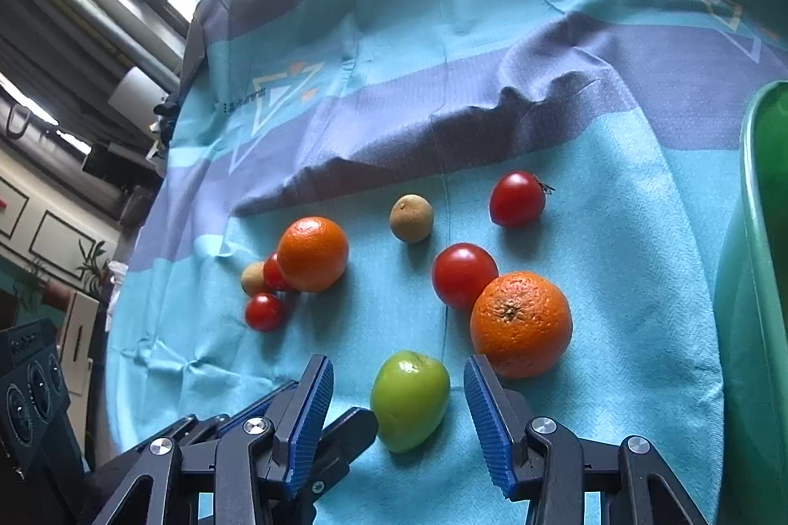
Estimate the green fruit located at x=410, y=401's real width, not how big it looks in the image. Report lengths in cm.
3.3 centimetres
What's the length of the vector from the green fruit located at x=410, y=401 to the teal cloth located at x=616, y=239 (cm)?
11.3 centimetres
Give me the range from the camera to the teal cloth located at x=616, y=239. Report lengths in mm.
124 millimetres
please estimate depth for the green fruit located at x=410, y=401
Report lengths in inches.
5.0 inches
